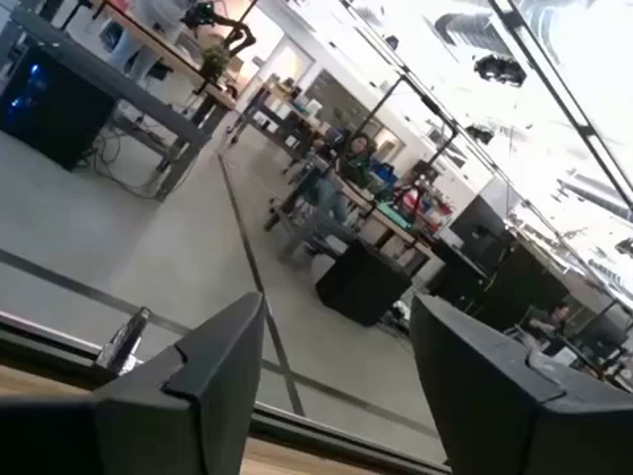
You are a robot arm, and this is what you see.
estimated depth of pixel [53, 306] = 1.5 m
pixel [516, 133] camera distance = 4.0 m
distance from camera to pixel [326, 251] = 3.7 m
